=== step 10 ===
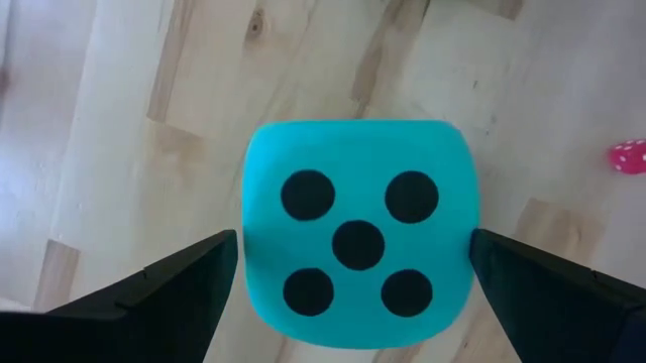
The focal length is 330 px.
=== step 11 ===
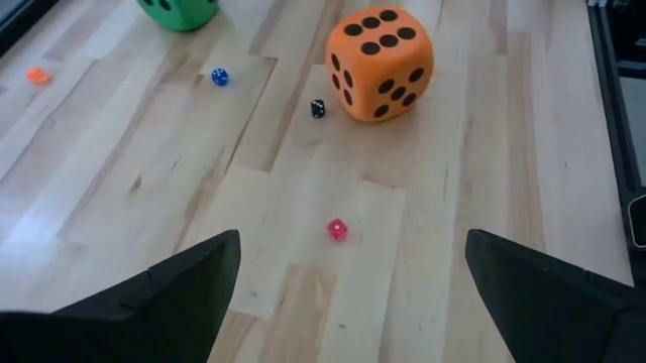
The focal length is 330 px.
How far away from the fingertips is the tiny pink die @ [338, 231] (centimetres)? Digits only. 16.9
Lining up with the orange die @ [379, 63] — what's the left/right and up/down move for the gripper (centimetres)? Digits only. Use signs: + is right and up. 3.4, 5.8
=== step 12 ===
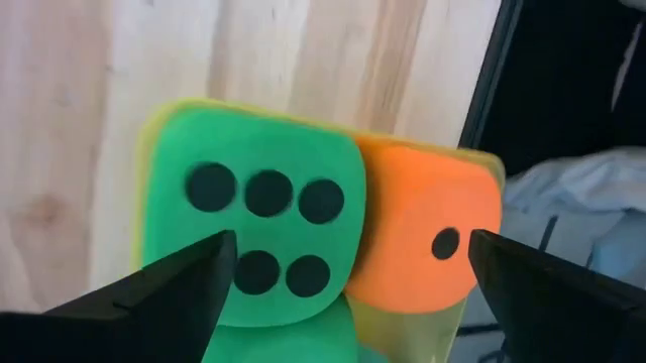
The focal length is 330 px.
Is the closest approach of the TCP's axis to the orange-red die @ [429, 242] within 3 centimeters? nope
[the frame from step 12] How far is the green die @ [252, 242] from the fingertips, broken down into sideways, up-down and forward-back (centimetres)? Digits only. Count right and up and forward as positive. -3.5, -0.2, 0.2
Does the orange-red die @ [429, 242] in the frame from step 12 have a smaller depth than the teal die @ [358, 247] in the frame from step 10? nope
